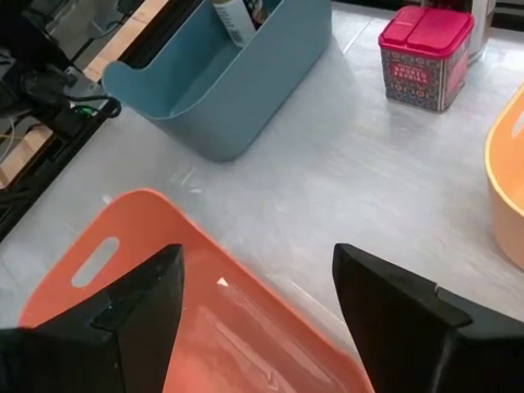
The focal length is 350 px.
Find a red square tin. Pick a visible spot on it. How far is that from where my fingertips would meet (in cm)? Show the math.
Where the fingertips would meet: at (264, 258), depth ≈ 10.9 cm
Red square tin: at (425, 36), depth ≈ 29.6 cm
Ahead = object depth - fingertip depth = 29.6 - 10.9 = 18.7 cm
Right of the fingertips ≈ 15.4 cm
Down from the fingertips ≈ -15.5 cm
Total distance = √(ahead² + right² + down²) = √(18.7² + 15.4² + (-15.5)²) = 28.8 cm
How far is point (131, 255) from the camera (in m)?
0.360
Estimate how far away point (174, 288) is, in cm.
9.1
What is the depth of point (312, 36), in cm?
40.0
